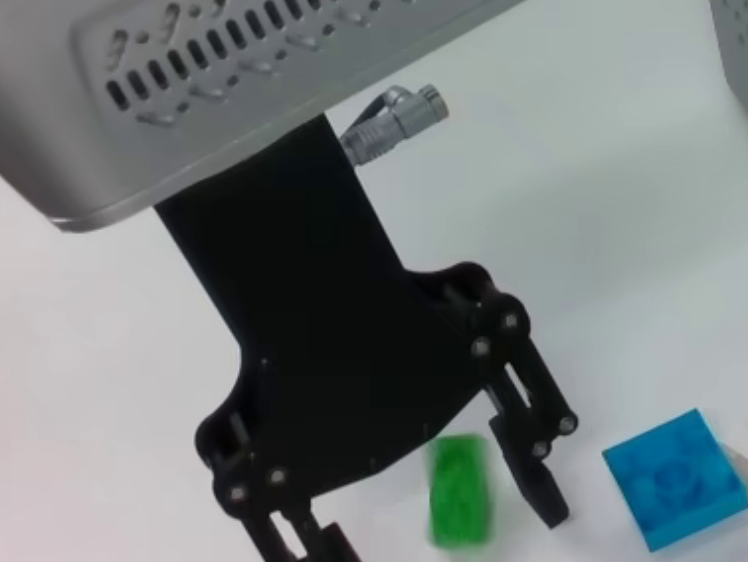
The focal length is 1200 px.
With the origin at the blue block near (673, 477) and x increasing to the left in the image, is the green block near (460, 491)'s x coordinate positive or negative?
positive
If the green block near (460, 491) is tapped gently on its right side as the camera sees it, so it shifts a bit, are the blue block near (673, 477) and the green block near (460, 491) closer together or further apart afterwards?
further apart
